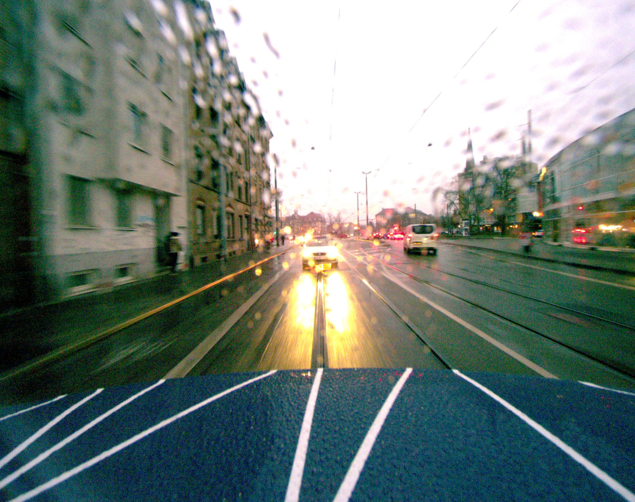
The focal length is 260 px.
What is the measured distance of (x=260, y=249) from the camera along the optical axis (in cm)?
2902

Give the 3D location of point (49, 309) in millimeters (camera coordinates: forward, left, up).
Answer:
(6571, 6496, -1403)

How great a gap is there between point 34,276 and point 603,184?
25.7 meters

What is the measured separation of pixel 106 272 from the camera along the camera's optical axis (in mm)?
8467

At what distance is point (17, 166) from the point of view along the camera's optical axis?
5.87m

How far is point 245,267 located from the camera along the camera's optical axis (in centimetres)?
1426

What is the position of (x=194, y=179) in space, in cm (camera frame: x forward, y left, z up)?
(1427, 668, 392)

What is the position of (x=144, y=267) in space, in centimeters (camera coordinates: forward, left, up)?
(1020, 661, -60)

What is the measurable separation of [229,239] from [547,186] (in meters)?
27.9

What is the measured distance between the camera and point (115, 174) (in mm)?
8016

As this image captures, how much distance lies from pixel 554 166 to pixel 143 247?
28742 millimetres

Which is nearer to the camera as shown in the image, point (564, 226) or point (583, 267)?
point (583, 267)

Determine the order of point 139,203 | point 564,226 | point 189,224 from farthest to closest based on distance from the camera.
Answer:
1. point 564,226
2. point 189,224
3. point 139,203

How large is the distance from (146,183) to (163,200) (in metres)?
2.70

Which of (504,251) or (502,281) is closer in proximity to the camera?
(502,281)

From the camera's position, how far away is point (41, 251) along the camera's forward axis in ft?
21.4

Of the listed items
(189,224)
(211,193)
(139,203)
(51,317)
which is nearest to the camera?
(51,317)

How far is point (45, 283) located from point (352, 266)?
10357 millimetres

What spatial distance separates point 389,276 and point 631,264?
890cm

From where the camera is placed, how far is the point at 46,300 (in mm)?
6651

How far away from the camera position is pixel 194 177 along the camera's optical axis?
1423cm

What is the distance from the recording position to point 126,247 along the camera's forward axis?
9.35 meters

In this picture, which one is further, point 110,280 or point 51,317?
point 110,280
